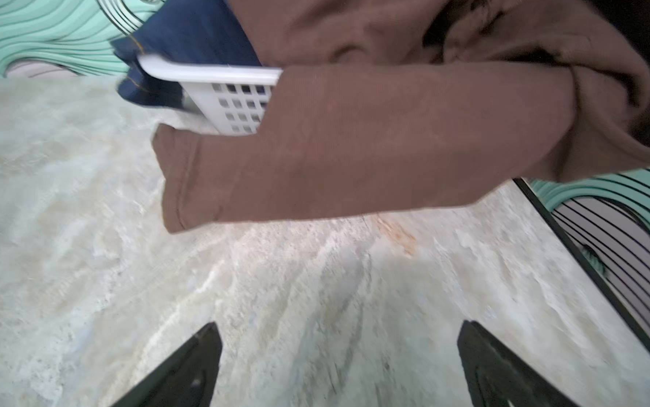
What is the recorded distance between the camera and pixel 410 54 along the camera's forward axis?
0.676 ft

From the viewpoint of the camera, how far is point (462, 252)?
8.09 inches

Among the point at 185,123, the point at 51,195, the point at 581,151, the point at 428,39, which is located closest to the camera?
the point at 581,151

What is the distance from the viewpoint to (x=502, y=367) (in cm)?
7.0

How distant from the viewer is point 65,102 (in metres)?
0.33

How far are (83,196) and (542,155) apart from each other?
386 millimetres

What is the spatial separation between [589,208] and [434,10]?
0.26 meters

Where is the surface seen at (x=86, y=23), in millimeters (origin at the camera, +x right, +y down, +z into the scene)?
(-329, -233, 352)

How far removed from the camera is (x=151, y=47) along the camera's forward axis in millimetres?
176

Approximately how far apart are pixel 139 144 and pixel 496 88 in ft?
1.12

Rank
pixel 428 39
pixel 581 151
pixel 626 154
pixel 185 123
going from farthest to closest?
pixel 185 123 > pixel 428 39 > pixel 581 151 > pixel 626 154

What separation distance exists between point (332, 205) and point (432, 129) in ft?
0.29

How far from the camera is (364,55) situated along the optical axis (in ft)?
0.64

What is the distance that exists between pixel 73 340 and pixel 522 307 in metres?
0.31

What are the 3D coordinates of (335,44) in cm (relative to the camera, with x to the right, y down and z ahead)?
(0.9, -12.1, 19.6)

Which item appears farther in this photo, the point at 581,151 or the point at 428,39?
the point at 428,39

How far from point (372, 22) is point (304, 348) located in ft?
0.74

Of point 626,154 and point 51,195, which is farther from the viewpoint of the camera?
point 51,195

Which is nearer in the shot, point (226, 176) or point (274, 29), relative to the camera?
point (226, 176)

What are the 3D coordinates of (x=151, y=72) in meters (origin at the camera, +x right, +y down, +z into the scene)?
(-0.115, -0.082, 0.169)

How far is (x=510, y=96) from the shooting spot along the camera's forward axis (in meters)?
0.15

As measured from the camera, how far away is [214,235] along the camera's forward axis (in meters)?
0.21

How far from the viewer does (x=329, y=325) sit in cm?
17.4
